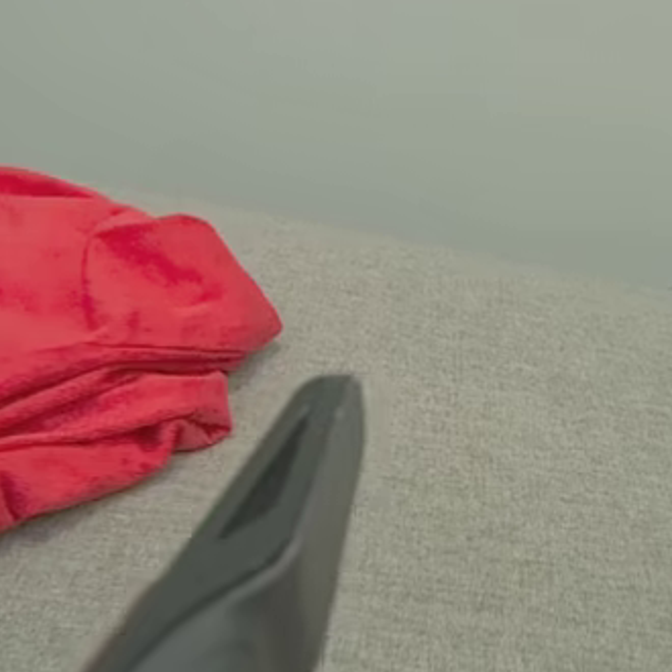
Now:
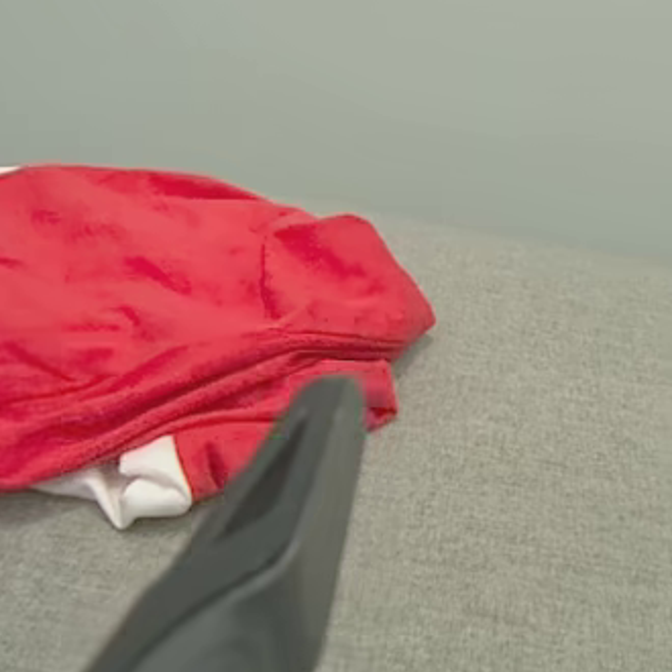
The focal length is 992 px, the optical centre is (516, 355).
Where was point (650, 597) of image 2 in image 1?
[496, 624]
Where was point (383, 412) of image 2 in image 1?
[218, 428]
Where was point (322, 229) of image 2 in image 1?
[154, 229]
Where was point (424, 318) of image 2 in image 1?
[268, 325]
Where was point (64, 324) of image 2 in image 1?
out of view
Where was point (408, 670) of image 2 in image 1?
out of view
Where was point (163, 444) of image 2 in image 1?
out of view
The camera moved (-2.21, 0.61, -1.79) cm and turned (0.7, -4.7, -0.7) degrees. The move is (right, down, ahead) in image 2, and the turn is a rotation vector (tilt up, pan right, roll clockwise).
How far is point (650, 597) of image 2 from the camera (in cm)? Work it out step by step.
Match in image 1: (496, 624)
Lens distortion: small
Corrected for the turn = (496, 624) rotated by (-0.7, 4.7, 0.7) degrees = (574, 638)
Parallax in x = 574 - 650 = -76 px
Pixels from centre = 574 - 516 = 58 px
Depth = (focal length * move right - pixels from centre * move ahead) / parallax = (992 * (-2.21) - 58 * (-1.79)) / (-76) = (-2192.32 - (-103.82)) / (-76) = -2088.5 / (-76) = 27.5 cm
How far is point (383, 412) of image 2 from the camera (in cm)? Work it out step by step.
Match in image 1: (218, 428)
Lens distortion: small
Corrected for the turn = (218, 428) rotated by (-0.7, 4.7, 0.7) degrees = (304, 435)
Parallax in x = 304 - 383 = -79 px
Pixels from centre = 304 - 516 = -212 px
Depth = (focal length * move right - pixels from centre * move ahead) / parallax = (992 * (-2.21) - (-212) * (-1.79)) / (-79) = (-2192.32 - 379.48) / (-79) = -2571.8 / (-79) = 32.6 cm
